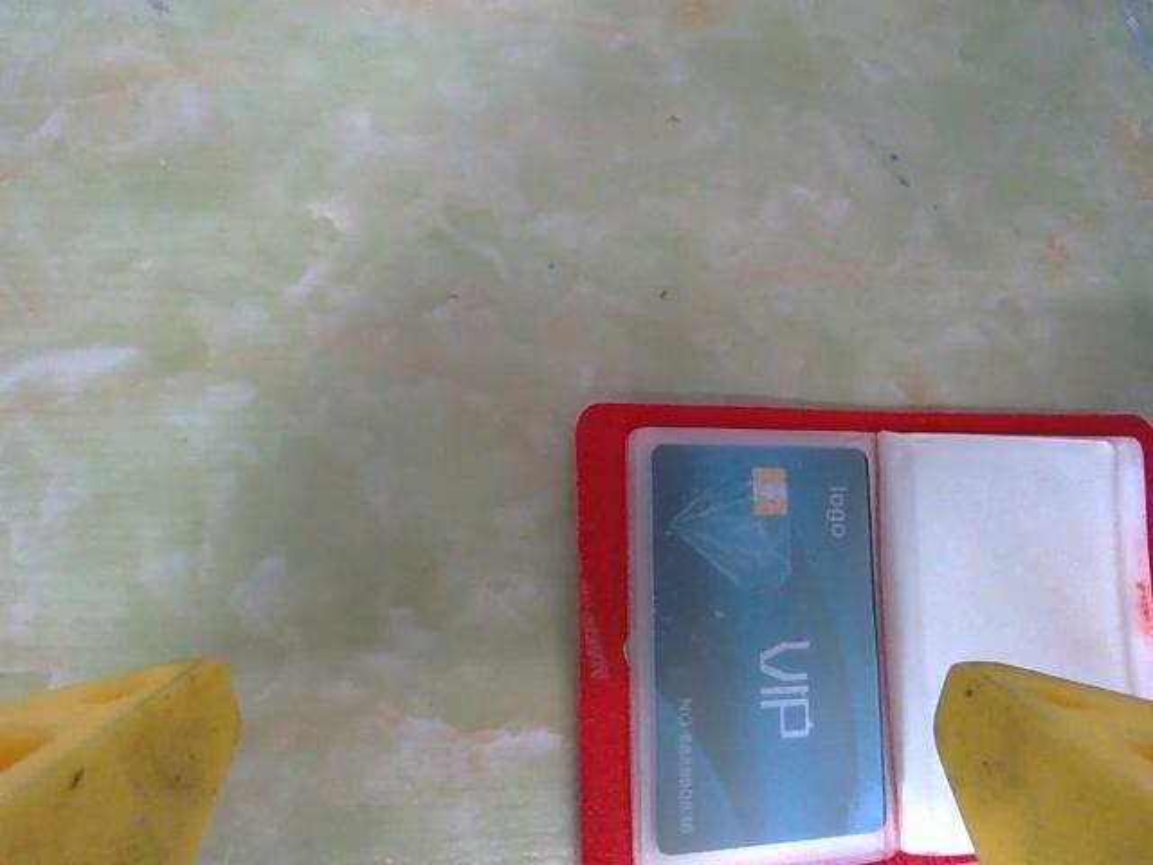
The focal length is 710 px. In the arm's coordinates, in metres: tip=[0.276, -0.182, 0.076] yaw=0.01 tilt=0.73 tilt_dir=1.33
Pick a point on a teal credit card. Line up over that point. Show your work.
Teal credit card: at (766, 730)
Going straight down, the gripper lands at: (522, 618)
Error right in the picture ≈ 0.053 m
Error up in the picture ≈ -0.024 m
Picture right, in the arm's axes = (cos(yaw), sin(yaw)) = (cos(0.01), sin(0.01)) = (1.000, 0.010)
Picture up, in the arm's axes = (-sin(yaw), cos(yaw)) = (-0.010, 1.000)
Move = error right * picture right + error up * picture up = 0.053 * (1.000, 0.010) + (-0.024) * (-0.010, 1.000) = (0.053, -0.023) m
Goal = tip + move = (0.276, -0.182) + (0.053, -0.023) = (0.329, -0.205) m
Distance to move = sqrt(0.053^2 + (-0.023)^2) = 0.058 m
Already lined up (within 0.02 m)? 0.058 >= 0.02, so no
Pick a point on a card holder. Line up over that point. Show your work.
Card holder: at (1002, 523)
Going straight down, the gripper lands at: (522, 618)
Error right in the picture ≈ 0.117 m
Error up in the picture ≈ 0.023 m
Picture right, in the arm's axes = (cos(yaw), sin(yaw)) = (cos(0.01), sin(0.01)) = (1.000, 0.010)
Picture up, in the arm's axes = (-sin(yaw), cos(yaw)) = (-0.010, 1.000)
Move = error right * picture right + error up * picture up = 0.117 * (1.000, 0.010) + 0.023 * (-0.010, 1.000) = (0.117, 0.024) m
Goal = tip + move = (0.276, -0.182) + (0.117, 0.024) = (0.393, -0.158) m
Distance to move = sqrt(0.117^2 + 0.024^2) = 0.119 m
Already lined up (within 0.02 m)? 0.119 >= 0.02, so no
